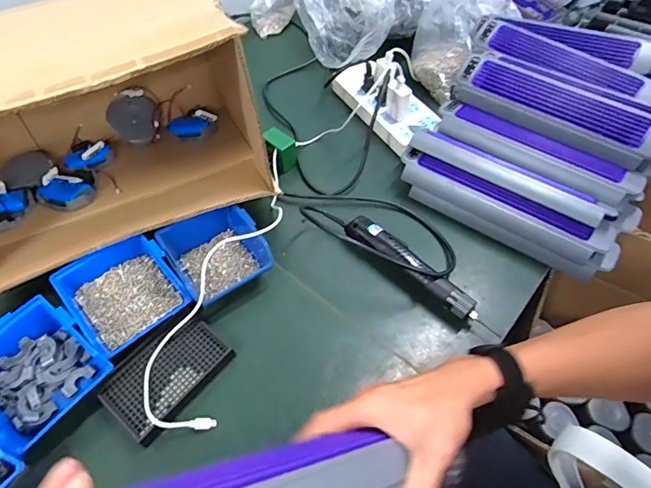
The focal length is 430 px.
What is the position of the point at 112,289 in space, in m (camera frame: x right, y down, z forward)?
(-0.272, 0.058, 0.550)

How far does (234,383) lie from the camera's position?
0.498 m

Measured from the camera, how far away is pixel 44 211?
61.2cm

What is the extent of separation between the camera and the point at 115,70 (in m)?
0.422

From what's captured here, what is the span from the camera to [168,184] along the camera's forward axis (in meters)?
0.648

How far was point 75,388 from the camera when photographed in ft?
1.629

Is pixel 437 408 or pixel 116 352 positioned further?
pixel 116 352

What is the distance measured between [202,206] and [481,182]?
0.395 meters

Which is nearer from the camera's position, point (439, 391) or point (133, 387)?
point (439, 391)

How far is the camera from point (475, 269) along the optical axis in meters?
0.603

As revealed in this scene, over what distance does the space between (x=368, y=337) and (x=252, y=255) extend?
19.3cm

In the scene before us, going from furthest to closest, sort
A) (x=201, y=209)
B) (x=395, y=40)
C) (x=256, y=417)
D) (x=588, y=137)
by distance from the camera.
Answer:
(x=395, y=40), (x=588, y=137), (x=201, y=209), (x=256, y=417)

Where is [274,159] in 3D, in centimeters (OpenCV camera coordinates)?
(-8.0, -13.2, 67.5)

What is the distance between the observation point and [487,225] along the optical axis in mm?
631

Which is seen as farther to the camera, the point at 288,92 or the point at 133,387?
the point at 288,92

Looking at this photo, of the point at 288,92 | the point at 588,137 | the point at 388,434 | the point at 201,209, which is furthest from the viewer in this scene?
the point at 288,92

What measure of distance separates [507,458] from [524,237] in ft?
0.999

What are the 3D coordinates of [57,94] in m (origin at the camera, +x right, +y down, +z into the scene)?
(-0.257, -0.143, 0.412)

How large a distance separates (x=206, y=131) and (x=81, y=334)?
0.395 meters

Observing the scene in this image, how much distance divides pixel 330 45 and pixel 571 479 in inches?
33.66

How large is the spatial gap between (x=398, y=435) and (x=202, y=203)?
1.294 feet

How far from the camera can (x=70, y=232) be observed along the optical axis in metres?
0.581

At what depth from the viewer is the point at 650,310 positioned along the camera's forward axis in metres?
0.393
